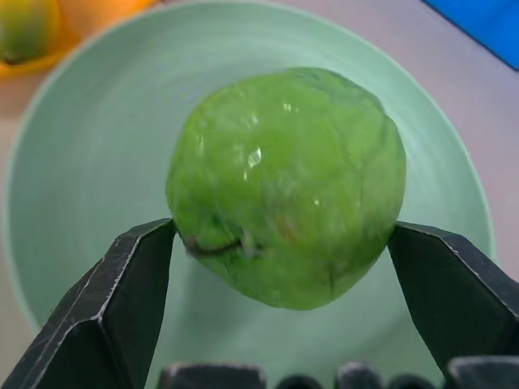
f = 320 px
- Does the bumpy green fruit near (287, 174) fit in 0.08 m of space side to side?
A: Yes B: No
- A
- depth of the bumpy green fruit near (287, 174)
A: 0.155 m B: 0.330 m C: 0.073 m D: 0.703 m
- C
